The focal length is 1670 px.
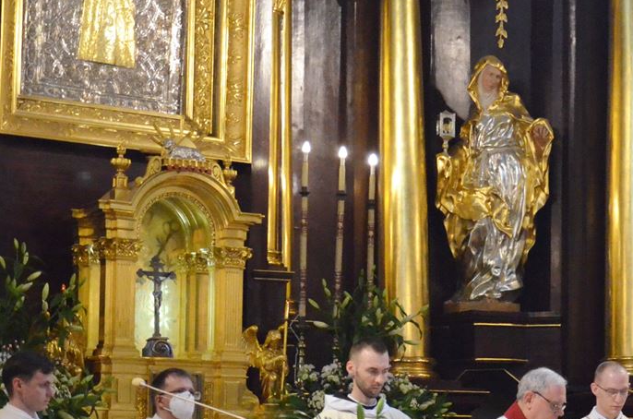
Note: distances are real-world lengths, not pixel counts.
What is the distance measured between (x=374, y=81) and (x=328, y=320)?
1.81 meters

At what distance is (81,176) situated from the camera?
34.4 feet

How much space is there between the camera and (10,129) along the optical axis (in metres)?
10.2

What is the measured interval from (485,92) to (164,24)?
222 centimetres

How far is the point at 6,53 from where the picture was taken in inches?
403

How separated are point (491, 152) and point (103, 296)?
115 inches

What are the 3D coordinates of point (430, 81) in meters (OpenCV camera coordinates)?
(0.80, -0.89, 11.69)

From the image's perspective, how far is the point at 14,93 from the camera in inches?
403

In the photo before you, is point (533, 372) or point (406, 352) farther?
point (406, 352)

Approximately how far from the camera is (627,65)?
11.4 metres

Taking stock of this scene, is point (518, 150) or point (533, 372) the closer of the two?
point (533, 372)

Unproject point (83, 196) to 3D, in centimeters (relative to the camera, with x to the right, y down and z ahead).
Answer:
(-143, -8, 1045)

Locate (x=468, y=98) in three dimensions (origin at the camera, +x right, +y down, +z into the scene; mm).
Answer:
(1060, -776, 11684)

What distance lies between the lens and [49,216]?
1034 centimetres

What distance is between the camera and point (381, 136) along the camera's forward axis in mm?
11301

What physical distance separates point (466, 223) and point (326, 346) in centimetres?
129

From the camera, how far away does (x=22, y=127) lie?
10.2 m

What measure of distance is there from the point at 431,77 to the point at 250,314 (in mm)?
2244

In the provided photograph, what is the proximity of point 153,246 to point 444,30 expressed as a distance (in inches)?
111

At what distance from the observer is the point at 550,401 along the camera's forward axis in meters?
6.75
